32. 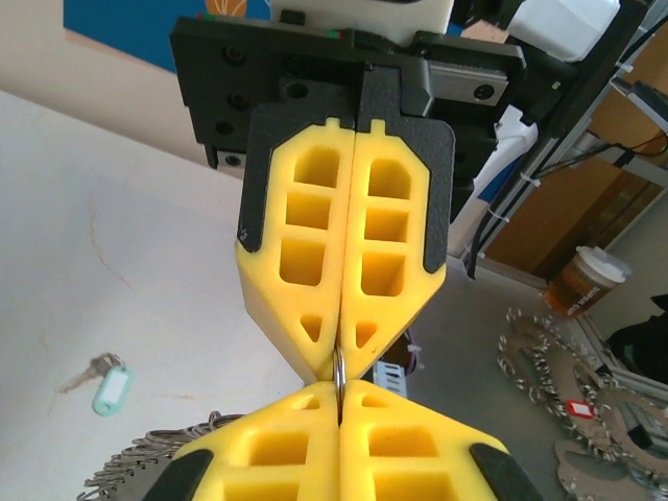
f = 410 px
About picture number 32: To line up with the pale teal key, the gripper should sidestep left.
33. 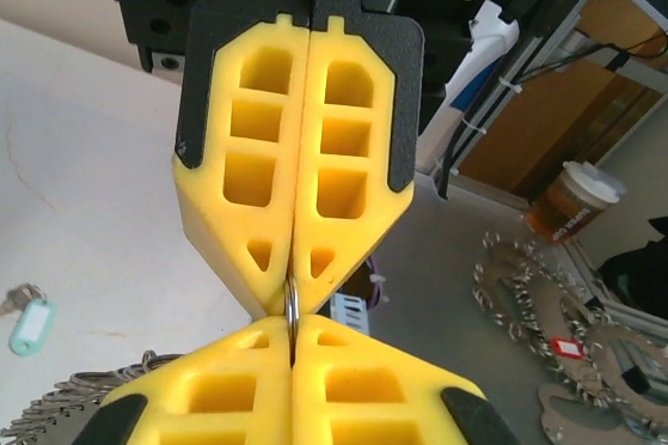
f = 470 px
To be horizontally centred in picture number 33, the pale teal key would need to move right.
